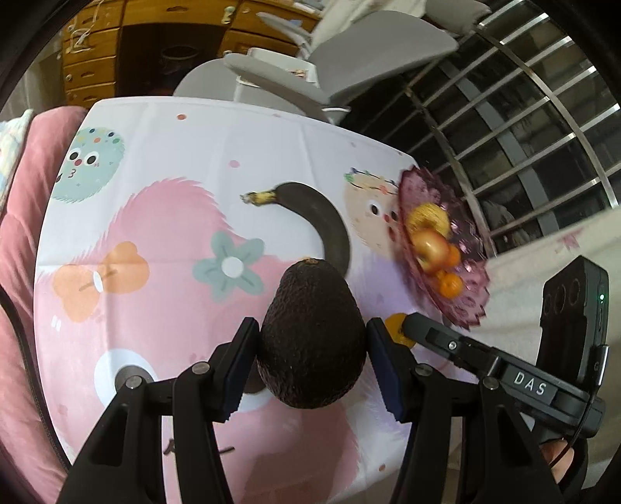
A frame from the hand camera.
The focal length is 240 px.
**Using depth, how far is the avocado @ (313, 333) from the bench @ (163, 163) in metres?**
0.251 metres

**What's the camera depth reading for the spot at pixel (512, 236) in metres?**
0.429 metres

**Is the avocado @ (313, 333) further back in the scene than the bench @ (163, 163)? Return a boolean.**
false

